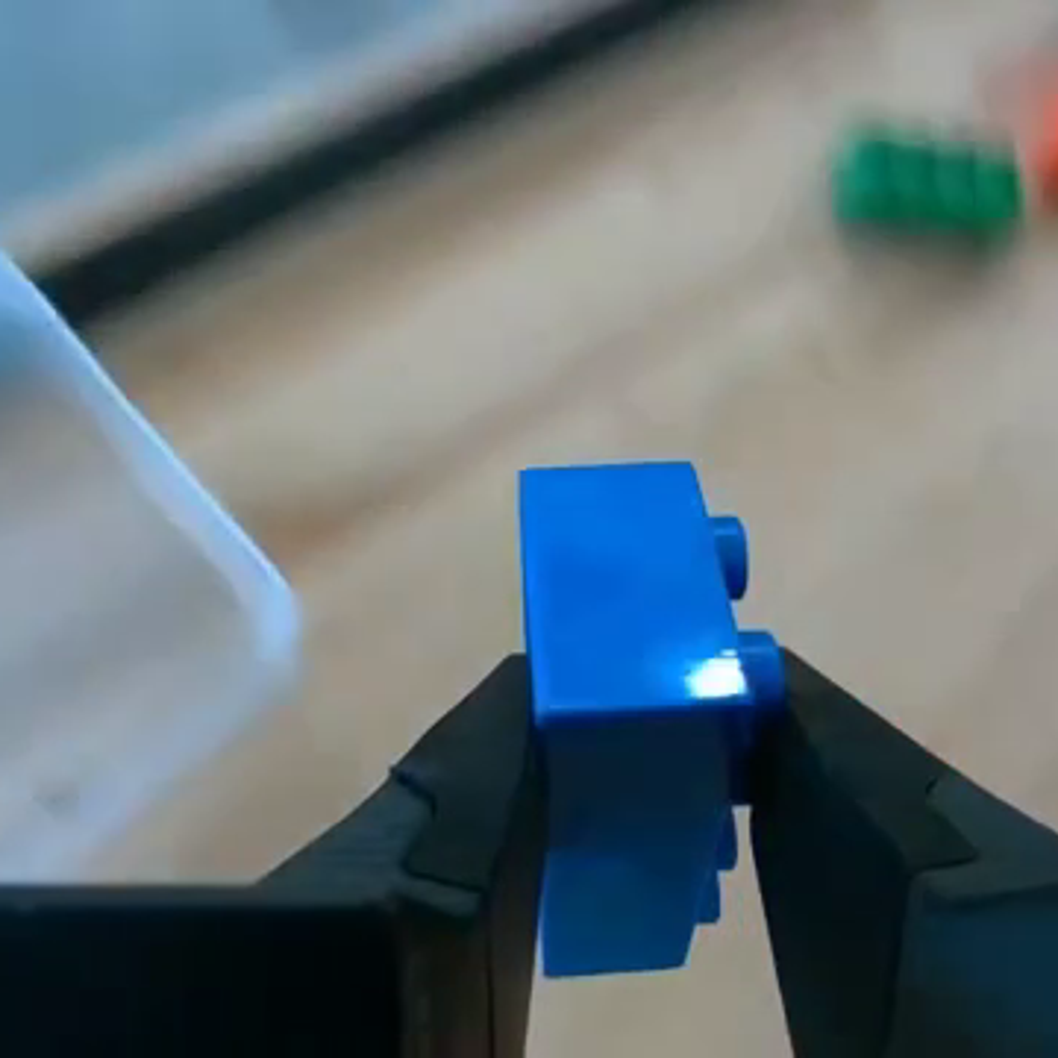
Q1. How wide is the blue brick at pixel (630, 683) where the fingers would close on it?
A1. 0.8 inches

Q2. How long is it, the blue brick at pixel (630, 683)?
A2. 2.3 inches

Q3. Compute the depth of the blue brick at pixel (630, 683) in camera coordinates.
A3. 3.4 inches

